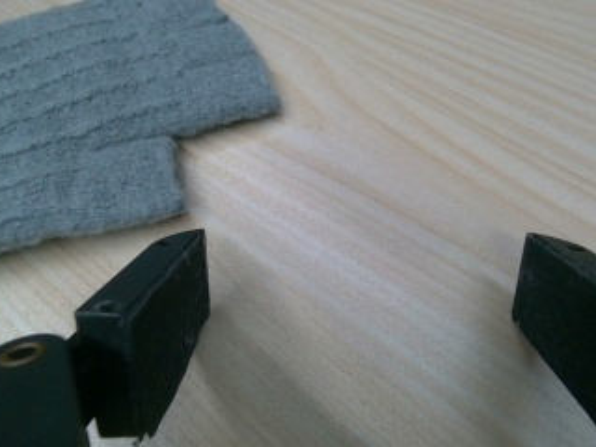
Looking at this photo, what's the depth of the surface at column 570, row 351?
It's about 7.0 centimeters away.
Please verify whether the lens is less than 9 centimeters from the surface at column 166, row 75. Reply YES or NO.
NO.
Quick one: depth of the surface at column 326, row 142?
Roughly 13.0 centimeters from the viewpoint.
